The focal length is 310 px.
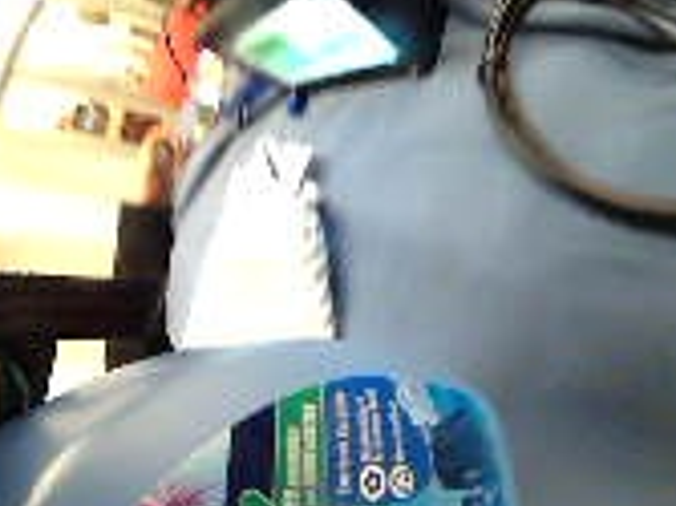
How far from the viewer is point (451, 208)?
143mm

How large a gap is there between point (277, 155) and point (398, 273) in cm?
12.0

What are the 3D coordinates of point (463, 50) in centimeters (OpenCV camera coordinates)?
(6.6, -11.5, 15.0)

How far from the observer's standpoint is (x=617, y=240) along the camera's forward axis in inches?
3.43

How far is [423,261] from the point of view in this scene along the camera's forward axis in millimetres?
150

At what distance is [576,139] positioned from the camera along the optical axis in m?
0.106

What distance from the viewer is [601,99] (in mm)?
97

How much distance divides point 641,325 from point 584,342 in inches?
0.87

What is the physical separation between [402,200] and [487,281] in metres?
0.064

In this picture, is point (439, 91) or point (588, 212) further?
point (439, 91)

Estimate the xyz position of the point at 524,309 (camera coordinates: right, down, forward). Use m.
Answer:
(0.073, 0.021, 0.109)

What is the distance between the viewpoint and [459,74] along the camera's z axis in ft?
0.496

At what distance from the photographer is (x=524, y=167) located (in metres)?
0.119

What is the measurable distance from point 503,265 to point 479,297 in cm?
1.7

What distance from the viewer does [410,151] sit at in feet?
0.547

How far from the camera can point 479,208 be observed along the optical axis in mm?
132

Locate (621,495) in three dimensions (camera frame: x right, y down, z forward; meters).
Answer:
(0.104, 0.084, 0.062)

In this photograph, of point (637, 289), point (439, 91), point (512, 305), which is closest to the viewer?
point (637, 289)

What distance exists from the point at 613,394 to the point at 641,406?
0.012 m

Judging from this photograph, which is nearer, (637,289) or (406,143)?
(637,289)

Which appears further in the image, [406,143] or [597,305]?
[406,143]

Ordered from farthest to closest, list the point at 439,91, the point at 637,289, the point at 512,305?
1. the point at 439,91
2. the point at 512,305
3. the point at 637,289

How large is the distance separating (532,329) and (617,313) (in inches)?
1.31
